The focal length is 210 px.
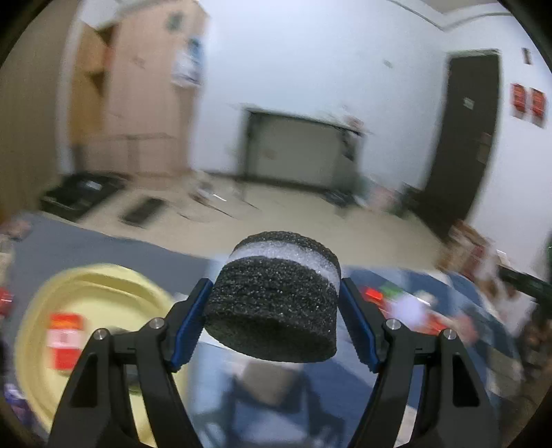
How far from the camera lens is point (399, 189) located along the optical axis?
2.108 meters

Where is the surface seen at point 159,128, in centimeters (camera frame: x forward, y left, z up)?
(126.4, 83.9, 72.8)

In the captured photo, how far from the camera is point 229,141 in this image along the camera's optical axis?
1805mm

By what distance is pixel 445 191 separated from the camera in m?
1.620

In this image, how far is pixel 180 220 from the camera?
133.7 centimetres

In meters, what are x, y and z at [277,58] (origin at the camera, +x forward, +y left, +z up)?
(1.398, -0.021, 1.448)

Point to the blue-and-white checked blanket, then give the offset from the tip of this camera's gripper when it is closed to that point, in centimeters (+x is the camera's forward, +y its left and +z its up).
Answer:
[431,286], offset (23.0, -34.0, -9.2)

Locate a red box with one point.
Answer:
[66, 339]

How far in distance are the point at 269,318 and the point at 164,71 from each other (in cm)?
167.5

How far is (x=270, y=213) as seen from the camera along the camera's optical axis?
5.422ft

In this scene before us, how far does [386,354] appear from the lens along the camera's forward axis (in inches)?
2.43

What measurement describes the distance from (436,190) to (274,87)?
6.261ft

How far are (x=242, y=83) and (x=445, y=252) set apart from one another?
2218 mm

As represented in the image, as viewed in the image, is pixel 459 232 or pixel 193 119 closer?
pixel 459 232

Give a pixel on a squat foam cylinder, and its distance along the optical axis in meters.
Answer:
(276, 300), 0.083 meters

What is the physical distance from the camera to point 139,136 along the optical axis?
4.155 ft

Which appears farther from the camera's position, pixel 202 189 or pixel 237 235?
pixel 202 189

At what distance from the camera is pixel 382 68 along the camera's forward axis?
1420 mm

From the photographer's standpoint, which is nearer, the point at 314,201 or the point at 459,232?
the point at 459,232

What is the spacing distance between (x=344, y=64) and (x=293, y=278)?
6.900 feet
